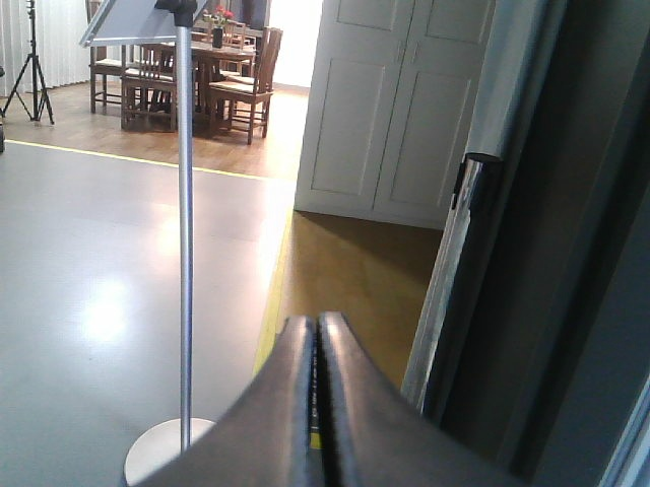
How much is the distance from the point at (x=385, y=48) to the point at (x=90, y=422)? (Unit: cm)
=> 234.9 cm.
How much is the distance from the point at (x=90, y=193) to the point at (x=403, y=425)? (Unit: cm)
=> 315.4 cm.
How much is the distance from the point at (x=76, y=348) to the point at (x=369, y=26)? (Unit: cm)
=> 217.6 cm.
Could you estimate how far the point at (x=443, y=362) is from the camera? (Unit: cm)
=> 100.7 cm.
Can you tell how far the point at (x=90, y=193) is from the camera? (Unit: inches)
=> 115.6 in.
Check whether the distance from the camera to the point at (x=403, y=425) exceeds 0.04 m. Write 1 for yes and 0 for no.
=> 1
